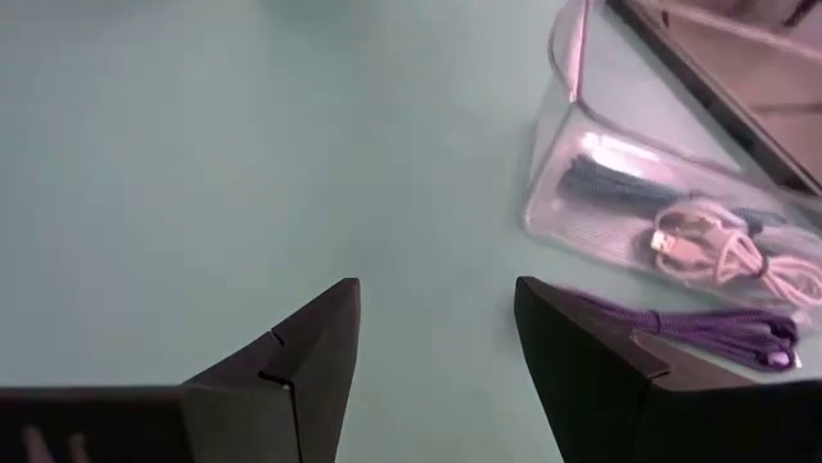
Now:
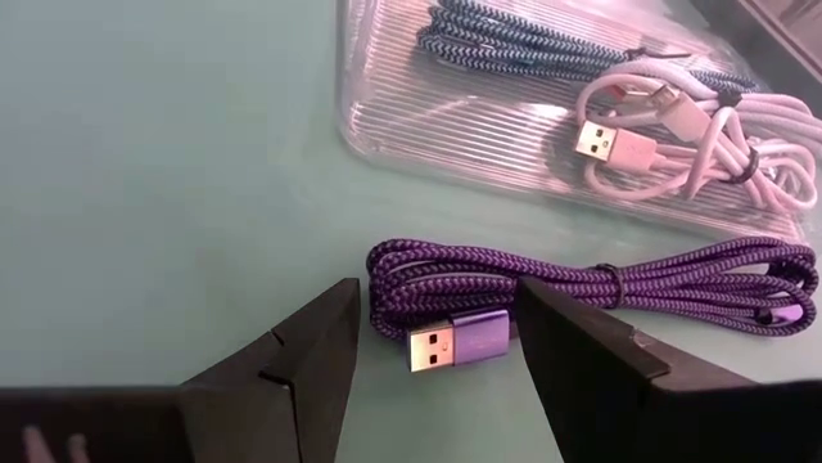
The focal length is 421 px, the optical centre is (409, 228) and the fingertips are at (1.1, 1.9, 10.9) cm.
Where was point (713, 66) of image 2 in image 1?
[761, 207]
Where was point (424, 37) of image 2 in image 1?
[566, 175]
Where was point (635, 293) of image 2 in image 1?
[670, 329]
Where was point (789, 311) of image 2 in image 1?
[780, 358]
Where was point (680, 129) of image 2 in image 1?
[714, 241]
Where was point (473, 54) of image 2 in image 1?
[593, 187]
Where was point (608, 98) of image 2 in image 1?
[674, 220]
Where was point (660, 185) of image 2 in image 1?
[701, 272]
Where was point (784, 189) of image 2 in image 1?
[799, 289]
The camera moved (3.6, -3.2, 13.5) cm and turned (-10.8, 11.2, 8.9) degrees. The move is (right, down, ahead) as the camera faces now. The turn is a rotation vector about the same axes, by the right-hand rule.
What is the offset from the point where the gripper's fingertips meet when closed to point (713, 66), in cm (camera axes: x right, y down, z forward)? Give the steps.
In image 1: (761, 207)
Lens distortion: small
With the camera's turn undone = (761, 207) rotated by (10.8, -11.2, -8.9) degrees = (637, 90)
Disparity in x = 637 - 713 = -76 px
Pixels from centre = 637 - 409 = 228 px
Depth = (focal length * move right - pixels from centre * move ahead) / disparity = (421 * 3.6 - 228 * 13.5) / (-76) = (1515.6 - 3078) / (-76) = -1562.4 / (-76) = 20.6 cm
Right of the camera ~ 15.2 cm
Down from the camera ~ -8.0 cm
Offset = (right, down, depth) - fingertips = (15.2, -8.0, 20.6) - (1.1, 1.9, 10.9) = (14.1, -9.9, 9.7) cm
Would closing now pinch that exact spot? no
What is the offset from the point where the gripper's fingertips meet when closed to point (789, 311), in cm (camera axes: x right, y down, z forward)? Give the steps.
In image 1: (780, 358)
Lens distortion: small
With the camera's turn undone = (780, 358) rotated by (10.8, -11.2, -8.9) degrees = (654, 220)
Disparity in x = 654 - 789 = -135 px
Pixels from centre = 654 - 409 = 245 px
Depth = (focal length * move right - pixels from centre * move ahead) / disparity = (421 * 3.6 - 245 * 13.5) / (-135) = (1515.6 - 3307.5) / (-135) = -1791.9 / (-135) = 13.3 cm
Right of the camera ~ 12.2 cm
Down from the camera ~ 2.7 cm
Offset = (right, down, depth) - fingertips = (12.2, 2.7, 13.3) - (1.1, 1.9, 10.9) = (11.1, 0.8, 2.4) cm
Would closing now pinch that exact spot? no
